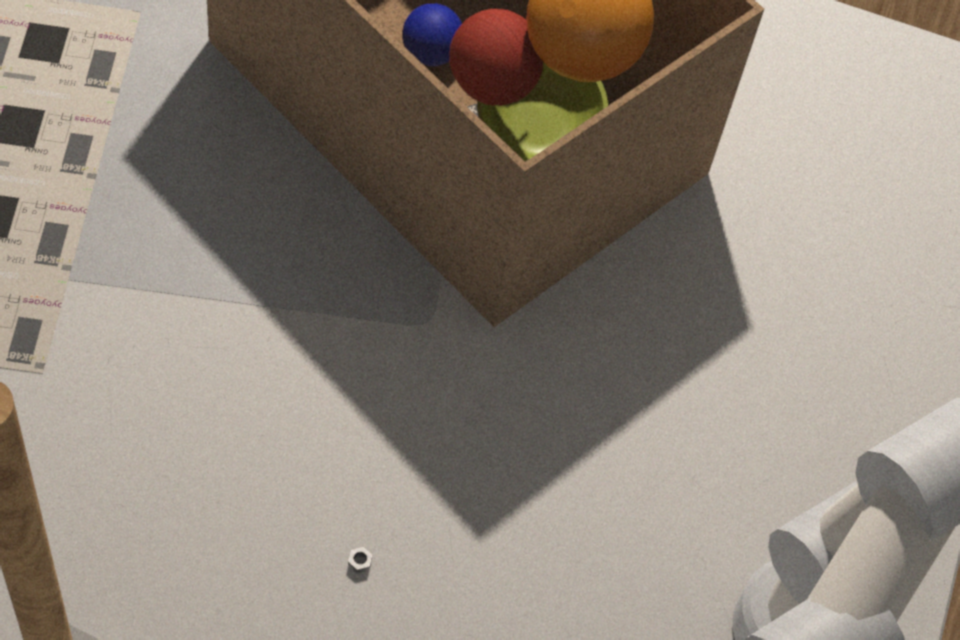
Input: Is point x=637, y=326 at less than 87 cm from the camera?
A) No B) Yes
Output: A)
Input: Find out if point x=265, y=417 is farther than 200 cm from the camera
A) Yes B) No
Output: B)
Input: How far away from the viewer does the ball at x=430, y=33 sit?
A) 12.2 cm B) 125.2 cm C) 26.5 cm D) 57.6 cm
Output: B)
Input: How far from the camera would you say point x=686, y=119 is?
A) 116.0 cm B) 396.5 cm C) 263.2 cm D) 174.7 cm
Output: A)
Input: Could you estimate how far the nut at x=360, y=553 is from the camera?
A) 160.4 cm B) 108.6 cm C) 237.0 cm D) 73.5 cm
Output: B)
